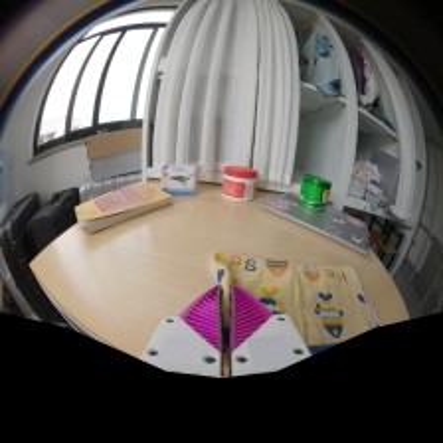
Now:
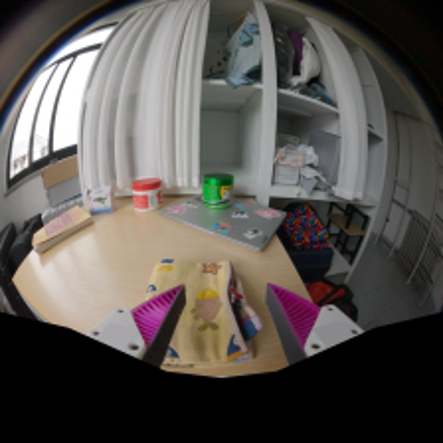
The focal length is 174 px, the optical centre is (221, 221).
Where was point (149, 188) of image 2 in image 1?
[246, 177]
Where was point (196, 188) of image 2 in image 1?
[287, 186]
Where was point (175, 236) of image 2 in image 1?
[291, 232]
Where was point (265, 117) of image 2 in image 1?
[349, 131]
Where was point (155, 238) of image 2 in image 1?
[271, 232]
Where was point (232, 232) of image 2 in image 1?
[343, 235]
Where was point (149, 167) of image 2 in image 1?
[237, 154]
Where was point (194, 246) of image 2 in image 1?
[316, 245]
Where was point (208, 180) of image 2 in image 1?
[311, 181]
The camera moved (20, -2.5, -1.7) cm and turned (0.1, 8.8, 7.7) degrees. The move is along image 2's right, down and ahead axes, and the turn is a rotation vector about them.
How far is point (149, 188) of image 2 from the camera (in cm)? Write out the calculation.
In image 1: (246, 177)
Lens distortion: too large to triangulate
Depth ≈ 47.7 cm
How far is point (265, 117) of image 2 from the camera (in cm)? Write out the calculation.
In image 1: (349, 131)
Lens distortion: too large to triangulate
Depth ≈ 52.5 cm
